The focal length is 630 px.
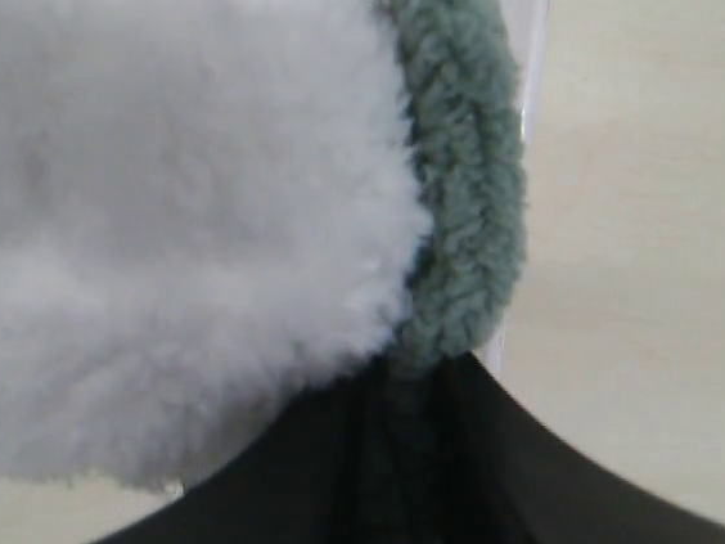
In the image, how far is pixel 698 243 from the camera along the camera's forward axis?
304 mm

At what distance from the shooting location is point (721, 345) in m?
0.321

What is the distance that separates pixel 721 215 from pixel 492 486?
0.286 m

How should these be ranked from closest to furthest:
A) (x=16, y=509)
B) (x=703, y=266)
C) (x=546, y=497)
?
1. (x=546, y=497)
2. (x=16, y=509)
3. (x=703, y=266)

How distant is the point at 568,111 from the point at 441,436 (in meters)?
0.211

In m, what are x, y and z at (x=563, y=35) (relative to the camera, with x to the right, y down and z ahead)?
(0.086, -0.101, 0.267)

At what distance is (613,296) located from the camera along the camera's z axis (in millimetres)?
302

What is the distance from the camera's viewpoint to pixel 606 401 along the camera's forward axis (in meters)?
0.315

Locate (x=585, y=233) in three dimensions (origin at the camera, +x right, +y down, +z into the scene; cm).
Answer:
(10.3, -1.8, 29.1)

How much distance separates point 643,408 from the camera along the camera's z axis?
320 mm

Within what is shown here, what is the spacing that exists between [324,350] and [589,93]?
219 millimetres

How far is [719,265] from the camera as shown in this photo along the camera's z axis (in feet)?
1.015

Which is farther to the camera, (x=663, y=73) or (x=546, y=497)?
(x=663, y=73)

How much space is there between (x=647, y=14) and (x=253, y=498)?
0.916 ft

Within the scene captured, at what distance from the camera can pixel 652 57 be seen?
0.277m

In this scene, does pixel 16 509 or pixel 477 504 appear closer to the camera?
pixel 477 504

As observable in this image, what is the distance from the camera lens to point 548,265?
11.48 inches
